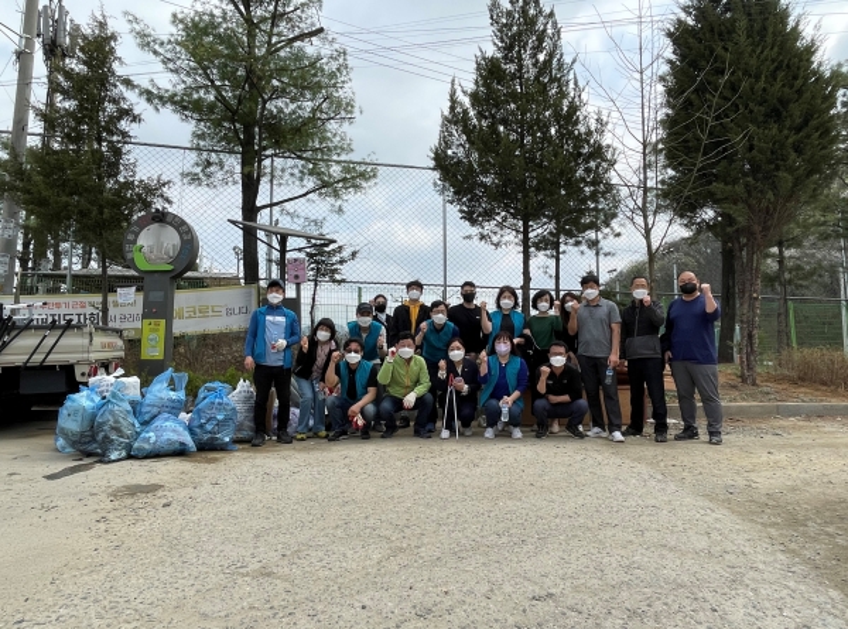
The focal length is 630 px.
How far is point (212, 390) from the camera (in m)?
6.551
